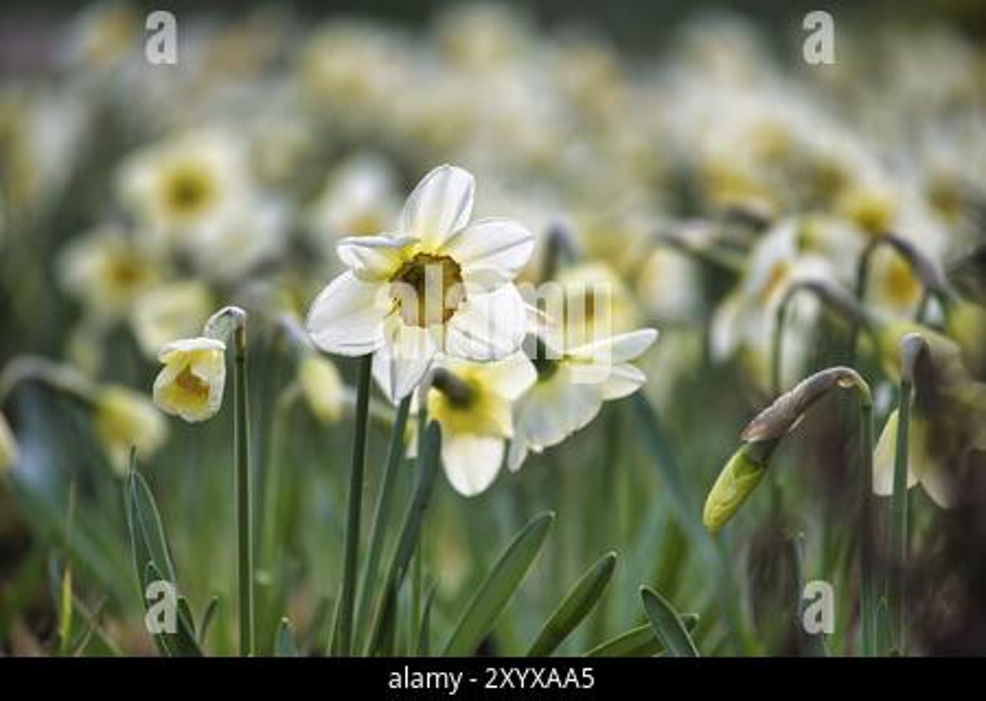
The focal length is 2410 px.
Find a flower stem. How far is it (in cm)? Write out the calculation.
Pixel: (242, 500)
Endpoints: (242, 325), (246, 653)
Size in pixels = sqrt((246 - 242)^2 + (653 - 325)^2) = 328 px
Physical size: about 11.6 cm
Depth = focal length * physical size / size in pixels = 2410 * 11.6 / 328 = 85.2 cm
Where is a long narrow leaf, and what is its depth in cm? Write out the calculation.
Pixel: (498, 588)
Endpoints: (452, 656), (548, 513)
Size in pixels = sqrt((548 - 452)^2 + (656 - 513)^2) = 172 px
Physical size: about 6.3 cm
Depth = focal length * physical size / size in pixels = 2410 * 6.3 / 172 = 88.3 cm
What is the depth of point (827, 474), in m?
0.954
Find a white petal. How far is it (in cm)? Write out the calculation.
Pixel: (491, 250)
Endpoints: (452, 257), (533, 242)
Size in pixels = sqrt((533 - 452)^2 + (257 - 242)^2) = 82 px
Physical size: about 2.8 cm
Depth = focal length * physical size / size in pixels = 2410 * 2.8 / 82 = 82.3 cm
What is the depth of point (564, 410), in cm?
88.1
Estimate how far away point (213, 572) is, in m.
1.154
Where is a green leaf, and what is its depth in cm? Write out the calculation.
Pixel: (406, 539)
Endpoints: (373, 653), (437, 423)
Size in pixels = sqrt((437 - 373)^2 + (653 - 423)^2) = 239 px
Physical size: about 8.5 cm
Depth = focal length * physical size / size in pixels = 2410 * 8.5 / 239 = 85.7 cm
